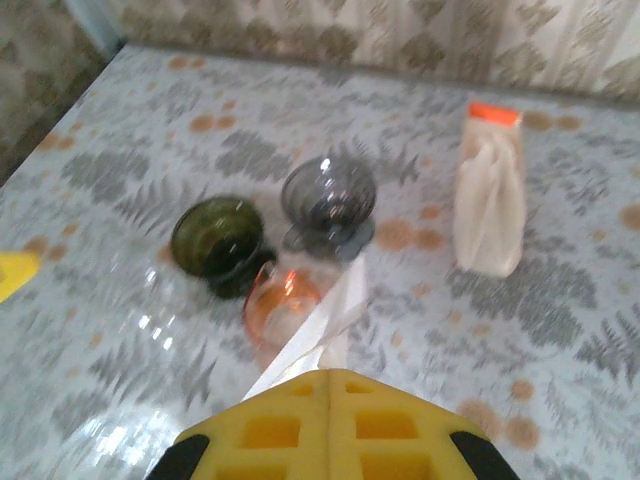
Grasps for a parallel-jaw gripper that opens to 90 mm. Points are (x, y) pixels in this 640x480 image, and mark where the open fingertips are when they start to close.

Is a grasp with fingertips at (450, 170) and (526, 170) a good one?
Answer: Yes

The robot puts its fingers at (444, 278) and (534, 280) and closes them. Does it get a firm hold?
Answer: No

